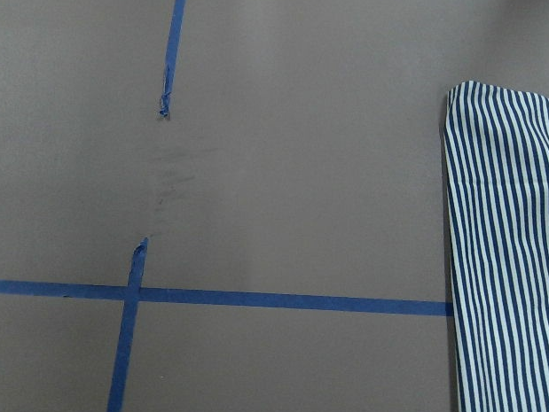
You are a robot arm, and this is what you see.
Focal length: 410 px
What distance separates point (515, 143) from the camera? I need it in centimeters. Round it. Say it as you would aloud.
thirty-three centimetres
What distance separates point (71, 122) from the camera? I need it in centimeters. Round it. Say it as you would aloud.
thirty-five centimetres
What distance separates point (531, 44) from the camera? I need it in centimeters. Round it. Say it as you would aloud.
thirty-eight centimetres
What distance separates point (111, 127) from the camera? I need it in centimeters. Round it. Say it as you would aloud.
thirty-five centimetres
What distance separates point (214, 312) from the camera? I need it in centimeters. Round it. Say it as you would aloud.
thirty centimetres
What distance separates point (297, 40) from the camera? I need it in centimeters. Round it. Say it as you would aloud.
thirty-eight centimetres
In the actual world, point (111, 127) is how far from point (71, 122)? I need it in centimeters. Round it. Say it as you would aloud.
three centimetres
